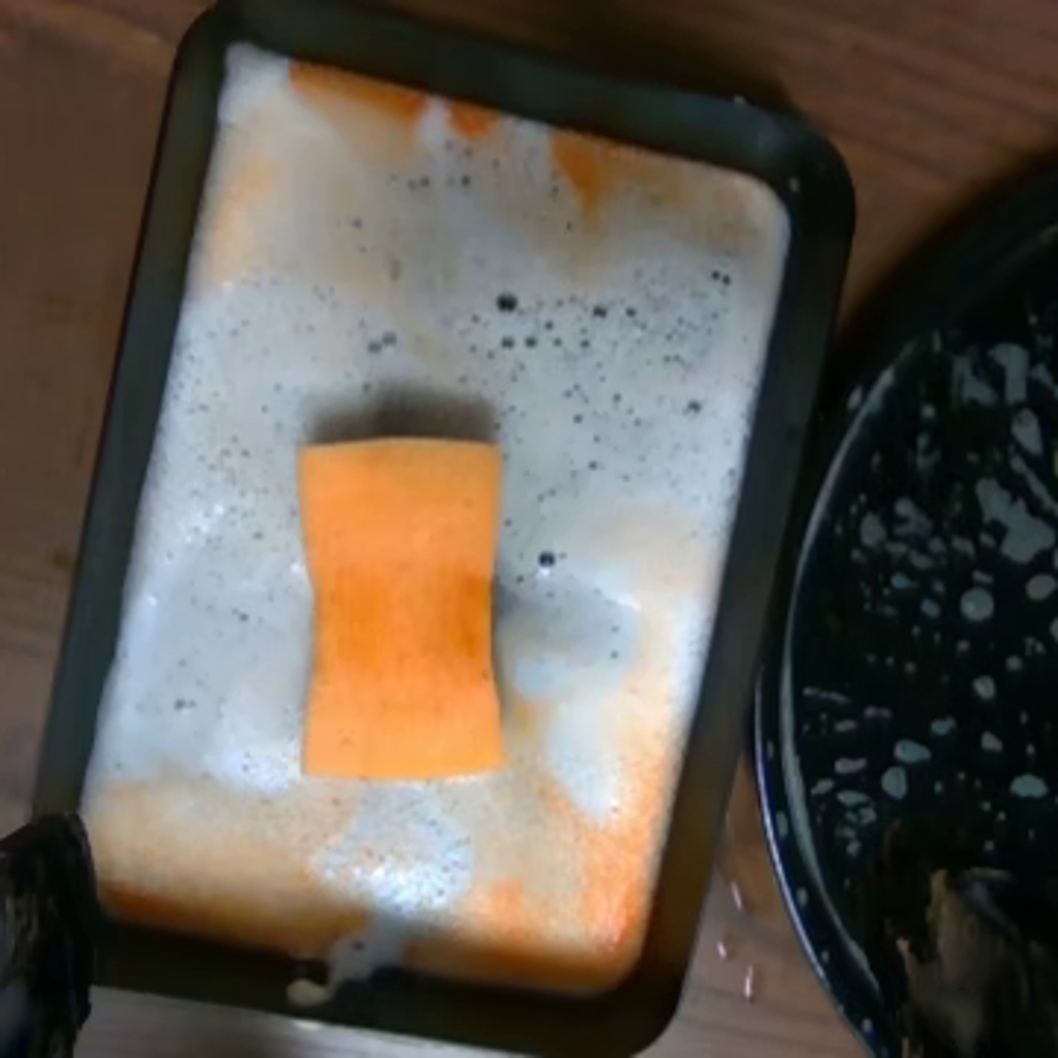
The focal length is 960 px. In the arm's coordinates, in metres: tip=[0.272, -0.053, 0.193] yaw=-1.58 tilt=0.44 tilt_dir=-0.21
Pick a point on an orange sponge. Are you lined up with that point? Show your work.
Orange sponge: at (404, 606)
Going straight down, the gripper lands at: (420, 633)
Error right in the picture ≈ -0.004 m
Error up in the picture ≈ 0.007 m
Picture right, in the arm's axes = (cos(yaw), sin(yaw)) = (cos(-1.58), sin(-1.58)) = (-0.009, -1.000)
Picture up, in the arm's axes = (-sin(yaw), cos(yaw)) = (1.000, -0.009)
Move = error right · picture right + error up · picture up = -0.004 · (-0.009, -1.000) + 0.007 · (1.000, -0.009) = (0.007, 0.004) m
Goal = tip + move = (0.272, -0.053) + (0.007, 0.004) = (0.279, -0.049) m
Length of the move = √(0.007² + 0.004²) = 0.008 m
Lined up (within 0.02 m)? 0.008 < 0.02, so yes
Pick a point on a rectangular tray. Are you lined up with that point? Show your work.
Rectangular tray: at (139, 530)
Going straight down, the gripper lands at: (420, 633)
Error right in the picture ≈ -0.081 m
Error up in the picture ≈ 0.027 m
Picture right, in the arm's axes = (cos(yaw), sin(yaw)) = (cos(-1.58), sin(-1.58)) = (-0.009, -1.000)
Picture up, in the arm's axes = (-sin(yaw), cos(yaw)) = (1.000, -0.009)
Move = error right · picture right + error up · picture up = -0.081 · (-0.009, -1.000) + 0.027 · (1.000, -0.009) = (0.028, 0.081) m
Goal = tip + move = (0.272, -0.053) + (0.028, 0.081) = (0.300, 0.028) m
Length of the move = √(0.028² + 0.081²) = 0.086 m
Lined up (within 0.02 m)? 0.086 ≥ 0.02, so no
